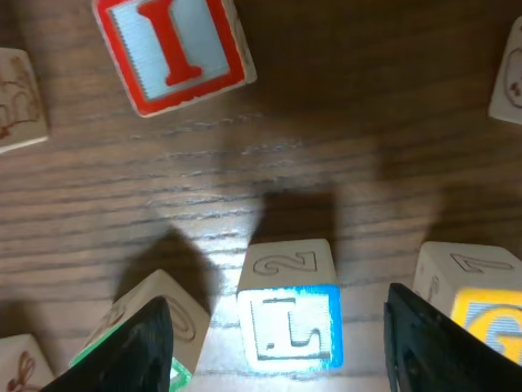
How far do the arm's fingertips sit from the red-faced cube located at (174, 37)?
0.075 m
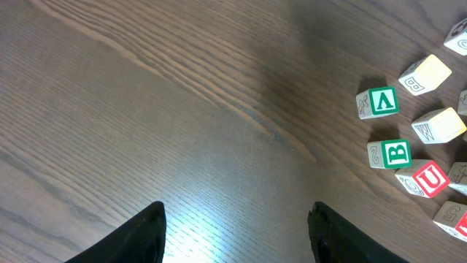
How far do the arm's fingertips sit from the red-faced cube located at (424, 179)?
0.257 m
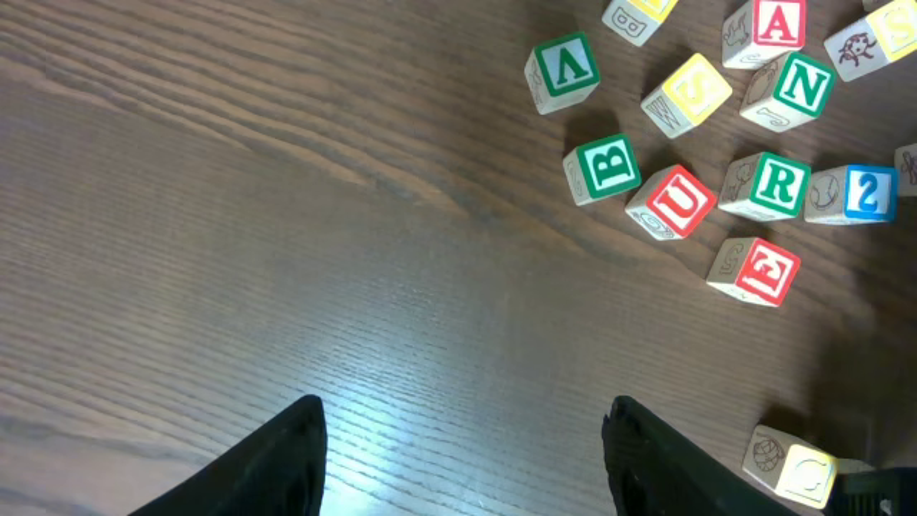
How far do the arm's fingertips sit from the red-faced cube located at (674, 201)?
0.206 m
